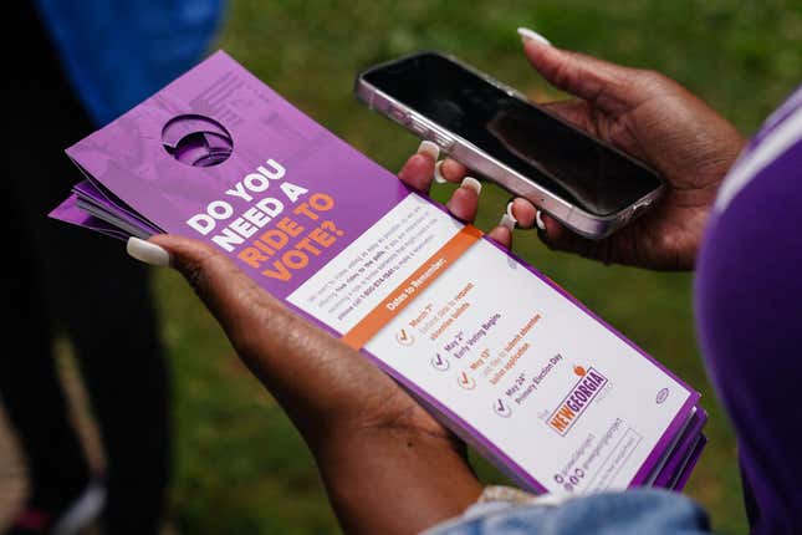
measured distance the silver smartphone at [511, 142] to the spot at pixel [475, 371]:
13 cm
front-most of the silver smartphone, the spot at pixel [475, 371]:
the spot at pixel [475, 371]
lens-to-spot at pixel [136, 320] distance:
73 cm
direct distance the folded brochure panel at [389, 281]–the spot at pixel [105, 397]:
28 cm
